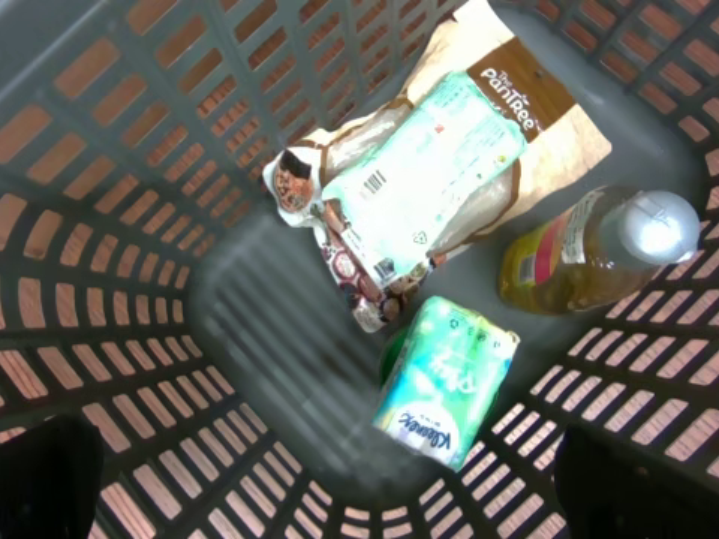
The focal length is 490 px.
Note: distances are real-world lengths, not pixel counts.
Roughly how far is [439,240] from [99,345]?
0.732 feet

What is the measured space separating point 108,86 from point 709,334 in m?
0.293

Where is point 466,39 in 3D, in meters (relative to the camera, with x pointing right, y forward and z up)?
(0.077, 0.360, 0.167)

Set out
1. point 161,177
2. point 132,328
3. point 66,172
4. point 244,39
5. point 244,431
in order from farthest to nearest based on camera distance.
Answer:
point 244,431 > point 132,328 > point 161,177 > point 244,39 > point 66,172

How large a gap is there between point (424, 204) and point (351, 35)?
11.3 cm

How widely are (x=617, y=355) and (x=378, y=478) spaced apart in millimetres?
178

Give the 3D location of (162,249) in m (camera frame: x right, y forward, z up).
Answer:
(-0.128, 0.306, 0.013)

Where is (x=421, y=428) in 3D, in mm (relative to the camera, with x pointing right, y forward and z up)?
(31, 247, -80)

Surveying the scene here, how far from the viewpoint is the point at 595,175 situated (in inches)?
14.76

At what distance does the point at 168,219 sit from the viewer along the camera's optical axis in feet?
0.951

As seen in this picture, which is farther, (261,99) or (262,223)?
(262,223)

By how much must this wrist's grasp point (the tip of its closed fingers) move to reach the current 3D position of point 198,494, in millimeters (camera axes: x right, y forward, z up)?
(-66, 125, -71)

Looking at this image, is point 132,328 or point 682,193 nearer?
point 132,328

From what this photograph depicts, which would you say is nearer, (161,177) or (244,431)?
(161,177)

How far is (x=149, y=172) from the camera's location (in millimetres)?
245

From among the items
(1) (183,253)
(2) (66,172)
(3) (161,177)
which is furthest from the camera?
(1) (183,253)

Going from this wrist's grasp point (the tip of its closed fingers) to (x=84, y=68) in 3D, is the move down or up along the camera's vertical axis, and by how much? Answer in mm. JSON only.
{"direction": "up", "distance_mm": 110}

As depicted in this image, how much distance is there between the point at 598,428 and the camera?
247 millimetres

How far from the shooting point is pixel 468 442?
24.5 cm

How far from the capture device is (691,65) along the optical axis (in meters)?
0.320

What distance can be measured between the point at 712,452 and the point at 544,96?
265 millimetres

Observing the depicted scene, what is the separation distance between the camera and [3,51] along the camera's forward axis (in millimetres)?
149

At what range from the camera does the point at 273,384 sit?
36.0 cm

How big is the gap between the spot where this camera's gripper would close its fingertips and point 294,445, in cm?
27.0

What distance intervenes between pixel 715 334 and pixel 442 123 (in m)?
0.185

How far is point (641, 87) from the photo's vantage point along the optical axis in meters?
0.356

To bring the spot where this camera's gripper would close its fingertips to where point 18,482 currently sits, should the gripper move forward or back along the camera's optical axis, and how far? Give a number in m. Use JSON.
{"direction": "back", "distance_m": 0.024}
